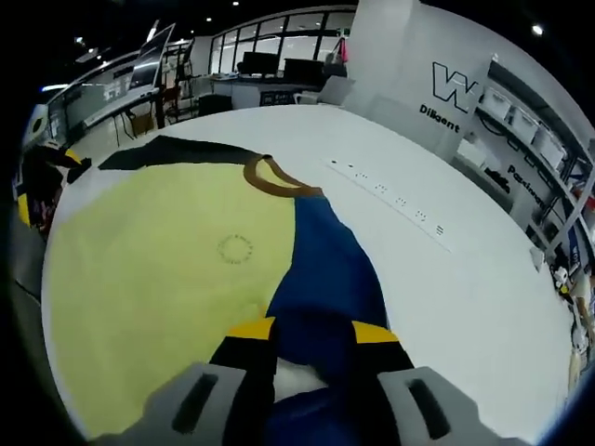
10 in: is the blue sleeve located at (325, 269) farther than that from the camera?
no
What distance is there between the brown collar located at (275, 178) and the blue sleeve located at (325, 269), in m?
That's roughly 0.161 m.
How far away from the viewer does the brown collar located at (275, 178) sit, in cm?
Roughly 27.3 cm from the viewpoint.
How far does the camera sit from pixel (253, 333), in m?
It's roughly 0.086 m from the lens.
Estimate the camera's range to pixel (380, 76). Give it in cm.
Its depth is about 166.2 cm.
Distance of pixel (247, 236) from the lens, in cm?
That's 19.4 cm.
